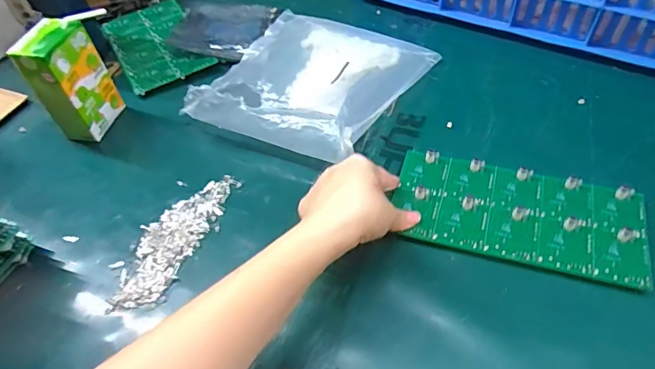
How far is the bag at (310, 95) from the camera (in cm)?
53.7
